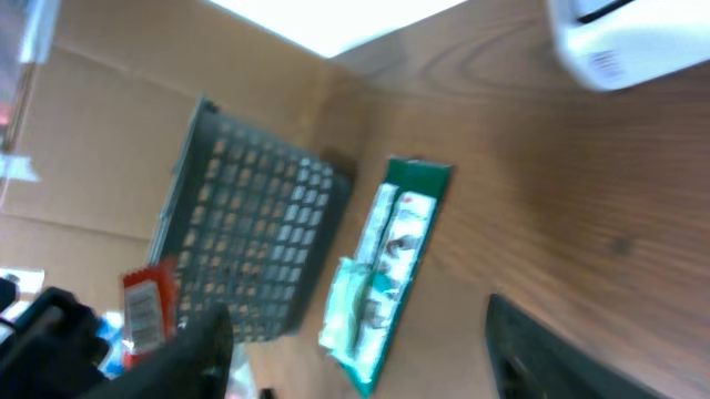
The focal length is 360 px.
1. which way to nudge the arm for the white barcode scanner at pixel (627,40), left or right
Right
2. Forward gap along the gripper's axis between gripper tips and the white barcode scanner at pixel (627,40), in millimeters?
194 millimeters
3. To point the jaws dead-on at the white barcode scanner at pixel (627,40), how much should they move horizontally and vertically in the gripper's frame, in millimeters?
Right by 186 millimeters; up by 68 millimeters
